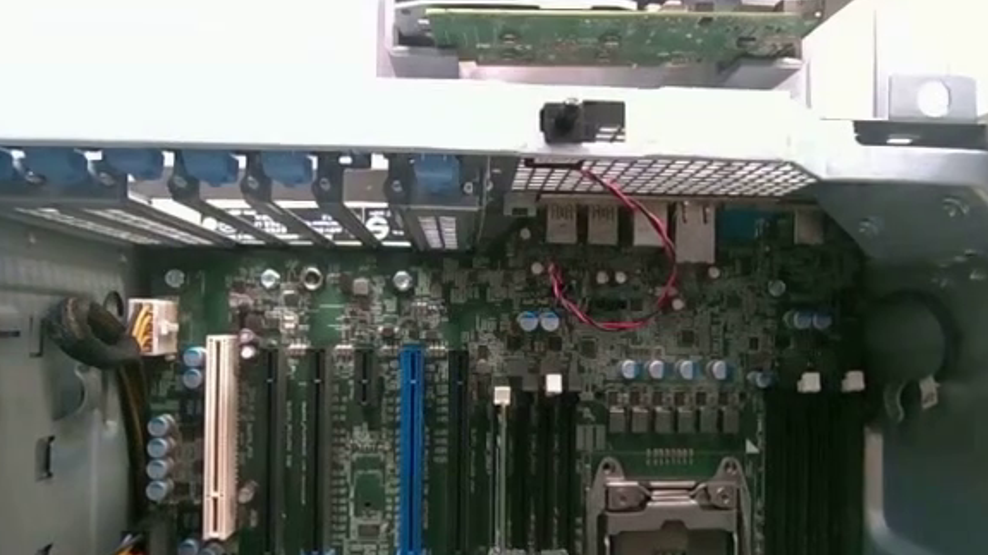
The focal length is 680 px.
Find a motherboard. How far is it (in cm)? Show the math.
Position in the image: (390, 423)
Edges: (148, 475), (767, 417)
Size in pixels = sqrt((767 - 148)^2 + (475 - 417)^2) = 622 px
True size ≈ 27.6 cm
Depth = focal length * true size / size in pixels = 680 * 27.6 / 622 = 30.2 cm
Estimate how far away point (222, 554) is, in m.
0.297
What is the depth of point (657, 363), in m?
0.302
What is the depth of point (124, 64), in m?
0.151
